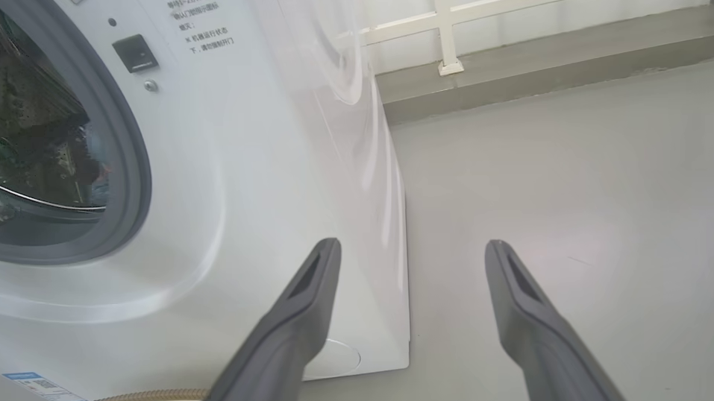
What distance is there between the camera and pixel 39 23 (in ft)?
0.761

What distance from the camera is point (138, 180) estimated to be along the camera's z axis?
0.306m

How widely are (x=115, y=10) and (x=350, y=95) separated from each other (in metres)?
0.210

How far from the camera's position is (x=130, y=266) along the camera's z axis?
0.383m

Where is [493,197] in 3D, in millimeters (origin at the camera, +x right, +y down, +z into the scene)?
(253, -5, 648)

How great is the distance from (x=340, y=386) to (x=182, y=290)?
0.248 meters

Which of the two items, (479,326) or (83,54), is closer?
(83,54)

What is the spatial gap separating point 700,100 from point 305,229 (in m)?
0.834

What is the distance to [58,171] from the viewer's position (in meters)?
0.545

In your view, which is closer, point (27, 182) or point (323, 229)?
point (323, 229)

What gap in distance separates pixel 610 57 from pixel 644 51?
7.4cm

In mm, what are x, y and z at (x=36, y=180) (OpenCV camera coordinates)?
(-428, -27, 524)

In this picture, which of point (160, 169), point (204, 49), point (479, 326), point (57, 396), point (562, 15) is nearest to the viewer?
point (204, 49)

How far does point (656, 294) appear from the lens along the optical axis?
42.4cm

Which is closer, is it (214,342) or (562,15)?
(214,342)

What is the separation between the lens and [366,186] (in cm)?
39.4

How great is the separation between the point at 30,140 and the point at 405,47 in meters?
0.749

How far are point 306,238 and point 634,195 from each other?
54.9cm

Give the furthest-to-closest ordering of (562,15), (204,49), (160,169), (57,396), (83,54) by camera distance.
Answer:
(562,15) > (57,396) > (160,169) > (83,54) > (204,49)

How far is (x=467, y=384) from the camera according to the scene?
438 millimetres

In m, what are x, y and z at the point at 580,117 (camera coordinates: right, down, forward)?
(0.478, -0.177, 0.719)

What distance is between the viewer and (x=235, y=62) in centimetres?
21.7

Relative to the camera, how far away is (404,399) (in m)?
0.453
